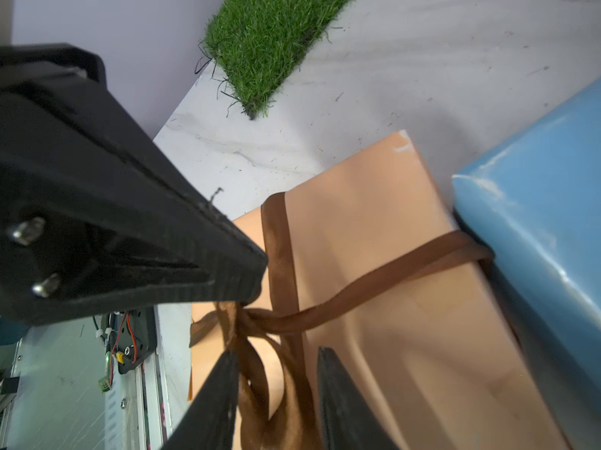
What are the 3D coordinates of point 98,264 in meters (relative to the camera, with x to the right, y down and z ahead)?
(-0.072, 0.013, 0.083)

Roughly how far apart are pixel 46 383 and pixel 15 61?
1.974 ft

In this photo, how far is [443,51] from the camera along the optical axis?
20.3 cm

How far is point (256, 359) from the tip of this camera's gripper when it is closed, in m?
0.02

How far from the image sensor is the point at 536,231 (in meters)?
0.09

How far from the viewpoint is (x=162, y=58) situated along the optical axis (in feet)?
1.39

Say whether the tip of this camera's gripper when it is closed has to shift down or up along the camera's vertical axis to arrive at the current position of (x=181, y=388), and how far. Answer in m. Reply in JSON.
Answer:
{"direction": "down", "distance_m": 0.107}

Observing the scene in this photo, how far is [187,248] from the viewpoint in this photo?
67mm

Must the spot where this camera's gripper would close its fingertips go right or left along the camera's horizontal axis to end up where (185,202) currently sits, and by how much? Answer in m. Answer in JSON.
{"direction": "left", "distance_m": 0.024}

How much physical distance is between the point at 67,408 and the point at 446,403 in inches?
20.73

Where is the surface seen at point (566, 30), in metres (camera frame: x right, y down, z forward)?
(0.158, -0.109, 0.167)

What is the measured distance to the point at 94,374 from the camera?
34.1 cm

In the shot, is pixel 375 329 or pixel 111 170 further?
pixel 375 329

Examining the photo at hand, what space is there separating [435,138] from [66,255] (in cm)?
21.5

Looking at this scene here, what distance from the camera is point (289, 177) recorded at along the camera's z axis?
0.822 feet

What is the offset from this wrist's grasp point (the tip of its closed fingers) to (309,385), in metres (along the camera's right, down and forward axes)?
(0.013, 0.019, 0.022)

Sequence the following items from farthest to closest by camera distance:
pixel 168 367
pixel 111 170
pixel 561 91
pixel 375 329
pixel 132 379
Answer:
1. pixel 132 379
2. pixel 168 367
3. pixel 561 91
4. pixel 375 329
5. pixel 111 170

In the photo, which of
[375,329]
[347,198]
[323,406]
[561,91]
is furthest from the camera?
[561,91]

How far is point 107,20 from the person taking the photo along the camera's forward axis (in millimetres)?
355

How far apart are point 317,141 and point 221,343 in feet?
0.59

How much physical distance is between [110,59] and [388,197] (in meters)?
0.51

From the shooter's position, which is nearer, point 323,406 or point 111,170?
point 111,170

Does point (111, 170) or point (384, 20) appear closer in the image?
point (111, 170)

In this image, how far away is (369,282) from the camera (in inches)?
4.64

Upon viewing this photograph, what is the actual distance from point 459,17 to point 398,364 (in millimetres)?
237

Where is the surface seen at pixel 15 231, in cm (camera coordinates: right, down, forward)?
(-6.9, 0.1, 5.4)

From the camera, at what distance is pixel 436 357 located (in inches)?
3.99
